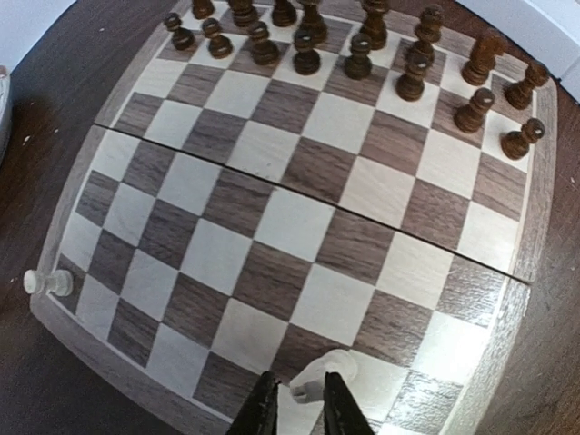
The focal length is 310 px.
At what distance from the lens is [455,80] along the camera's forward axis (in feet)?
0.486

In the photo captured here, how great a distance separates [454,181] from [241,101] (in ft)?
0.398

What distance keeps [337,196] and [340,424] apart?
102 millimetres

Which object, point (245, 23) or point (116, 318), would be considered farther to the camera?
point (245, 23)

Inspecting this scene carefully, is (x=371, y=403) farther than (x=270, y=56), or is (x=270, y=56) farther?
(x=270, y=56)

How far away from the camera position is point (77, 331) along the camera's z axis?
15.1cm

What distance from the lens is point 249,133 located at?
0.157m

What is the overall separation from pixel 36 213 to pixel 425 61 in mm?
306

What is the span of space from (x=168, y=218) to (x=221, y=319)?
2.34 inches

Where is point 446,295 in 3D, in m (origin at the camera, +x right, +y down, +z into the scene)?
(0.073, 0.036, 0.126)

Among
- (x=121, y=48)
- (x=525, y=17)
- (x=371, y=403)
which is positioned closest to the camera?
(x=371, y=403)

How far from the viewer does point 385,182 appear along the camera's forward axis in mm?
141

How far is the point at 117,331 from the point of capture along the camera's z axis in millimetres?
147

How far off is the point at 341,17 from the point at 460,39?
0.079 meters

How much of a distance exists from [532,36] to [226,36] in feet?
0.744

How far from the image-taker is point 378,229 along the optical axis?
13.7 centimetres

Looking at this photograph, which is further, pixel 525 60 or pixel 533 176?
pixel 525 60

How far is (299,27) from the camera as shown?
0.160 m

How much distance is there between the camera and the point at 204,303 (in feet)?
0.467

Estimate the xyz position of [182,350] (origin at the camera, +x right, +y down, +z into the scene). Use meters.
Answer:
(-0.055, 0.067, 0.139)

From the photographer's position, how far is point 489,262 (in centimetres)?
12.5

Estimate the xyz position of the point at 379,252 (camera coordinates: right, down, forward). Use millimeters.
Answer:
(41, 16, 135)

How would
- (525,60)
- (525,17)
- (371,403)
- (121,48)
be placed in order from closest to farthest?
(371,403) → (525,17) → (525,60) → (121,48)
